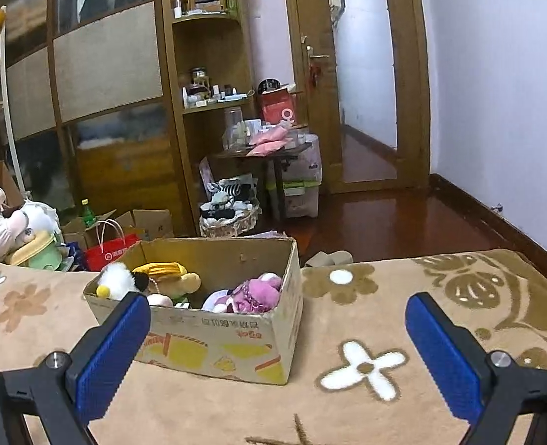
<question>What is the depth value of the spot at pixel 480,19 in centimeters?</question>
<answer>103.8 cm</answer>
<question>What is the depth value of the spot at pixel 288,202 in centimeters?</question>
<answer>165.7 cm</answer>
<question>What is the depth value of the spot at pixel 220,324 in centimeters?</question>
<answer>27.5 cm</answer>
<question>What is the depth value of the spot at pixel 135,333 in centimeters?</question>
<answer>9.3 cm</answer>
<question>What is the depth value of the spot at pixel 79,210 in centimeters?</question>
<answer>151.0 cm</answer>
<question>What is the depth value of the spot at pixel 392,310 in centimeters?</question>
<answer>37.5 cm</answer>
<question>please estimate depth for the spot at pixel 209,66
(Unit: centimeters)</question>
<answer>141.4 cm</answer>
